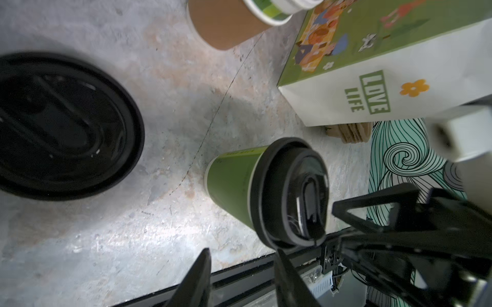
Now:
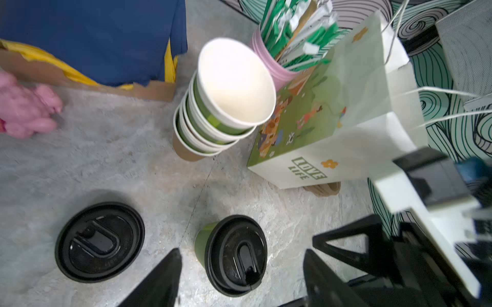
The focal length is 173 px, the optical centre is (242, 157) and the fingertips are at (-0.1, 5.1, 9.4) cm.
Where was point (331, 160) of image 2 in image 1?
[423, 80]
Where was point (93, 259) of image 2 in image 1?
[44, 156]
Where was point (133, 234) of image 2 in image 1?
[127, 130]
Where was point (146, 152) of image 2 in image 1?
[141, 4]
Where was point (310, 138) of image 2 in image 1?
[418, 36]
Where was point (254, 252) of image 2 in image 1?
[318, 195]
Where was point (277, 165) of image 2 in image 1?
[332, 83]
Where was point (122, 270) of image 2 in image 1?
[105, 188]
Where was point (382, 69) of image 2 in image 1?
out of view
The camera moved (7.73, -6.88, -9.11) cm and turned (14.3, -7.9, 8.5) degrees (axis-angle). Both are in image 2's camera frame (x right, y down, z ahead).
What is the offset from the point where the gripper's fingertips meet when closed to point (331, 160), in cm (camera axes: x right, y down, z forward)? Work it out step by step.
In image 1: (423, 80)
Lens distortion: small
Corrected for the turn = (423, 80) rotated by (-14.3, 7.9, -8.5) degrees = (446, 91)
Shift in x = 446 - 331 = 115 px
Pixels from centre = 446 - 242 = 204 px
Depth = (focal length · move right - pixels from centre · move ahead) / shift = (173 · 7.73 - 204 · (-9.11)) / 115 = (1337.29 - (-1858.44)) / 115 = 3195.73 / 115 = 27.8 cm
Right of the camera ≈ 14.3 cm
Down from the camera ≈ 0.3 cm
Offset = (right, down, depth) - fingertips = (14.3, 0.3, 27.8) - (-0.1, 5.1, 9.4) = (14.4, -4.8, 18.4) cm
If I closed now, would that point be between the fingertips? no
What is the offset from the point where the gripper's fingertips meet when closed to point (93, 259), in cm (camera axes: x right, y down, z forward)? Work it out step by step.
In image 1: (44, 156)
Lens distortion: small, but non-square pixels can throw off triangulation
Depth ≈ 19.9 cm
Right of the camera ≈ -17.2 cm
Down from the camera ≈ 11.0 cm
Offset = (right, down, depth) - fingertips = (-17.2, 11.0, 19.9) - (-0.1, 5.1, 9.4) = (-17.1, 5.9, 10.5) cm
If I closed now, would that point be between the fingertips? no
